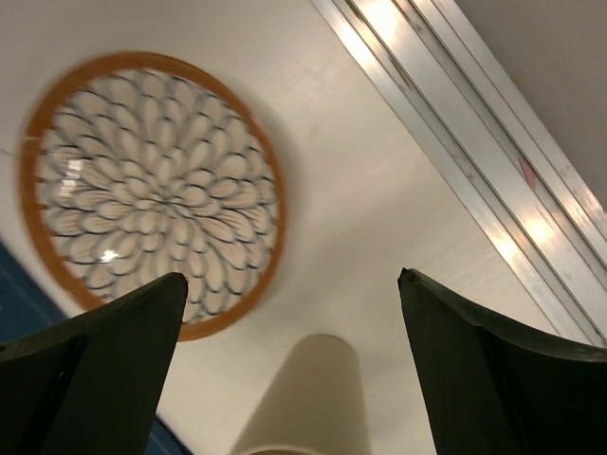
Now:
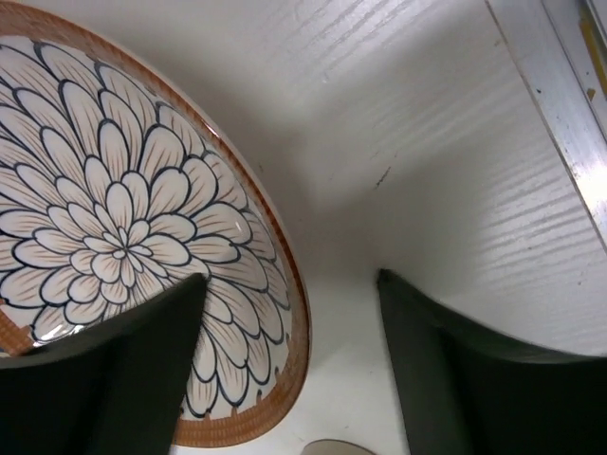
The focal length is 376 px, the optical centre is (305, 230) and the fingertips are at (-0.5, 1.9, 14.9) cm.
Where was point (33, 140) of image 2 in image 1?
[112, 138]
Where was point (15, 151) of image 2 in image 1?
[98, 146]
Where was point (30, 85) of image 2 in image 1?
[123, 102]
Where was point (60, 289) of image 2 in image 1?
[107, 248]
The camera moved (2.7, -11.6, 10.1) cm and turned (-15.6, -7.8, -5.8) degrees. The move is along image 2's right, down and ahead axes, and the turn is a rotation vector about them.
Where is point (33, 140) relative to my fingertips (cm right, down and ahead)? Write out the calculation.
In image 1: (112, 138)
Lens distortion: small
With the camera's turn undone = (112, 138) rotated by (15.6, 7.8, 5.8) degrees = (171, 10)
Shift in x = 171 − 33 = 138 px
Pixels from centre = 171 − 305 = -134 px
Depth = (focal length × move right − pixels from centre × move ahead) ÷ shift = (376 × 2.7 − (-134) × 10.1) ÷ 138 = (1015.2 − (-1353.4)) ÷ 138 = 2368.6 ÷ 138 = 17.2 cm
Right of the camera ≈ -12.6 cm
Down from the camera ≈ -4.2 cm
From the fingertips = (right, down, depth) − fingertips = (-12.6, -4.2, 17.2) − (-0.5, 1.9, 14.9) = (-12.1, -6.1, 2.3) cm
If I closed now, would that point be between the fingertips? no
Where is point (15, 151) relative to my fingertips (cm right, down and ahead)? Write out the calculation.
In image 1: (98, 146)
Lens distortion: small
With the camera's turn undone = (98, 146) rotated by (15.6, 7.8, 5.8) degrees = (157, 18)
Shift in x = 157 − 15 = 142 px
Pixels from centre = 157 − 305 = -148 px
Depth = (focal length × move right − pixels from centre × move ahead) ÷ shift = (376 × 2.7 − (-148) × 10.1) ÷ 142 = (1015.2 − (-1494.8)) ÷ 142 = 2510 ÷ 142 = 17.7 cm
Right of the camera ≈ -13.8 cm
Down from the camera ≈ -3.8 cm
From the fingertips = (right, down, depth) − fingertips = (-13.8, -3.8, 17.7) − (-0.5, 1.9, 14.9) = (-13.3, -5.7, 2.8) cm
If I closed now, would that point be between the fingertips? no
